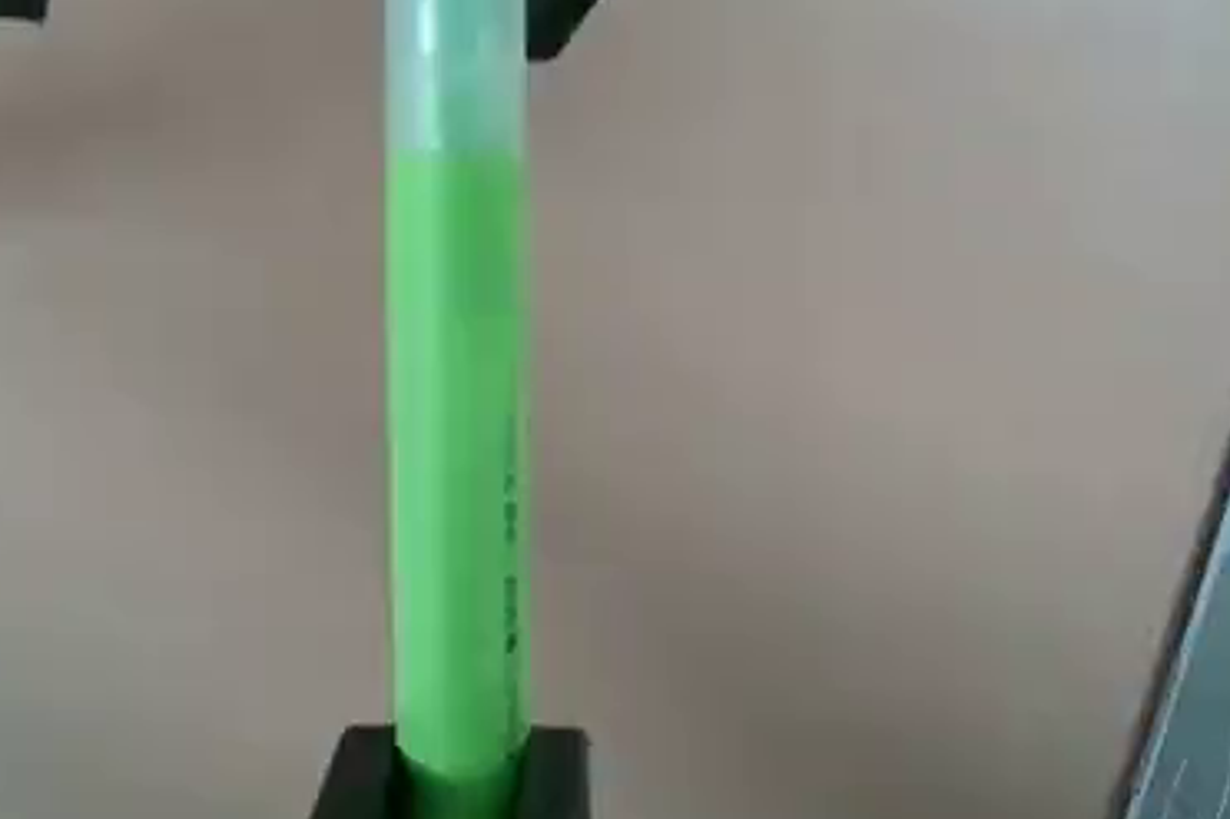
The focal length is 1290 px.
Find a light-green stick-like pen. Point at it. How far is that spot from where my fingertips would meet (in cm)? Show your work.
Where the fingertips would meet: at (468, 797), depth: about 15.6 cm
Light-green stick-like pen: at (455, 396), depth: about 13.7 cm
Ahead = object depth - fingertip depth = 13.7 - 15.6 = -1.9 cm
Right of the fingertips: about 0.0 cm
Down from the fingertips: about -4.9 cm
Total distance = sqrt(ahead^2 + right^2 + down^2) = sqrt((-1.9)^2 + 0.0^2 + (-4.9)^2) = 5.3 cm
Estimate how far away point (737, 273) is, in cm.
49.1
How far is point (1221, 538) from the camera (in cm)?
46.7
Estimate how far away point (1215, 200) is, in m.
0.485
